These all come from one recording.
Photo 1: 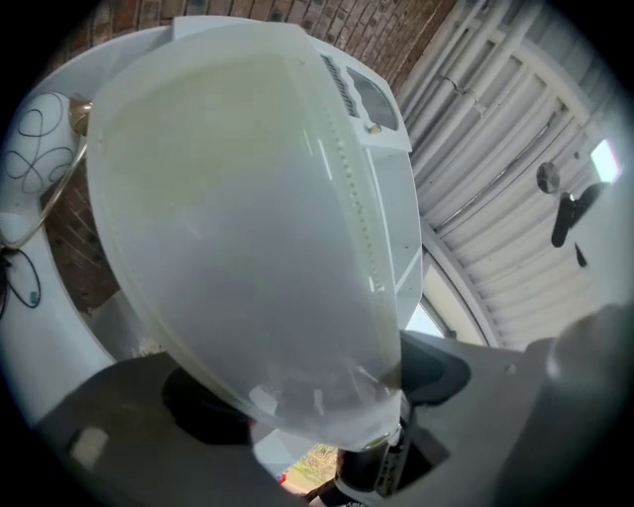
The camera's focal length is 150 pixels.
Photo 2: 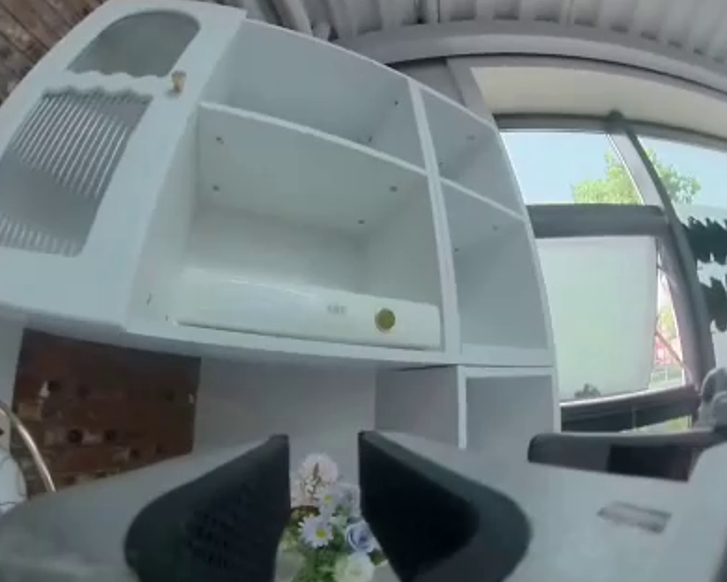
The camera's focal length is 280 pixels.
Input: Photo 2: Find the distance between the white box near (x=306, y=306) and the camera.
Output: Roughly 29.4 centimeters
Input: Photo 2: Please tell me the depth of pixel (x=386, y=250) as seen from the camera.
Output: Roughly 56.2 centimeters
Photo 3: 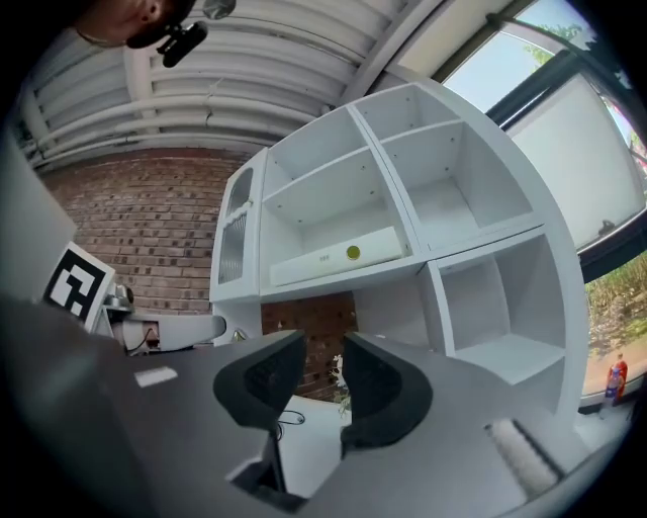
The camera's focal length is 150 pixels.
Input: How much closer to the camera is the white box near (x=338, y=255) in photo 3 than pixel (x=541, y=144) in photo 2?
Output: 96.9 centimeters
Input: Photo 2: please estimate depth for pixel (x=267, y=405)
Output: Roughly 80.5 centimeters
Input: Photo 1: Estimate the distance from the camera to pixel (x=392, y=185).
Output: Roughly 52.5 centimeters
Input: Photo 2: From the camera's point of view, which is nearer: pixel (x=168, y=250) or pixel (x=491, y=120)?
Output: Pixel (x=168, y=250)
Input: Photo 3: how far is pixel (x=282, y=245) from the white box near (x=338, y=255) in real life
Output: Roughly 29.6 centimeters
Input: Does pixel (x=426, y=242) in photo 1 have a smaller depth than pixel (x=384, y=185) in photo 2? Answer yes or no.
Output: No
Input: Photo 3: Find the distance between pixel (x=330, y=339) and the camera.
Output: Roughly 86.1 centimeters
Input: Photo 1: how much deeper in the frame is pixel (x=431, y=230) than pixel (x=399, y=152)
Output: Roughly 82.6 centimeters
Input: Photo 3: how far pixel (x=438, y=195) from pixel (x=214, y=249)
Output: Roughly 87.8 centimeters
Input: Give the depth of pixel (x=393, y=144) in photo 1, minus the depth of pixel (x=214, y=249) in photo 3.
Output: -21.9 centimeters
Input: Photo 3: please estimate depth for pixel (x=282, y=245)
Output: Roughly 53.3 centimeters
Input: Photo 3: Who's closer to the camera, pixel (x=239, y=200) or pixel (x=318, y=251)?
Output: Pixel (x=318, y=251)
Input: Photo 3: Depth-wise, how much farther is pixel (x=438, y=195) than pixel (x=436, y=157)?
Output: Roughly 8.9 centimeters
